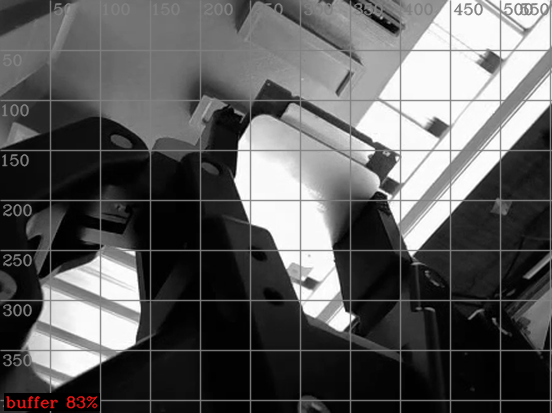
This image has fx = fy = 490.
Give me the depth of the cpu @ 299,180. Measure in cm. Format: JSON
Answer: {"value_cm": 14.5}
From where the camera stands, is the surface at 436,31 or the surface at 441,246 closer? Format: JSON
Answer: {"value": "surface at 436,31"}
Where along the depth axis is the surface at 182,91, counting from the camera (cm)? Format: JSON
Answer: {"value_cm": 23.7}
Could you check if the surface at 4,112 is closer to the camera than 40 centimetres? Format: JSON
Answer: {"value": true}
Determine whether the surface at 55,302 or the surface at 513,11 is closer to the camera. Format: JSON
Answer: {"value": "surface at 513,11"}
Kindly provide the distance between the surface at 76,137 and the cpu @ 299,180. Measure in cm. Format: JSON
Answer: {"value_cm": 6.6}
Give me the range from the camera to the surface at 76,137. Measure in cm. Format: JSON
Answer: {"value_cm": 10.0}
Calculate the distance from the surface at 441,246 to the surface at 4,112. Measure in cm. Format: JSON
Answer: {"value_cm": 122.0}
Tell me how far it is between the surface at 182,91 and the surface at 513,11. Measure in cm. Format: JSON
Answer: {"value_cm": 15.9}
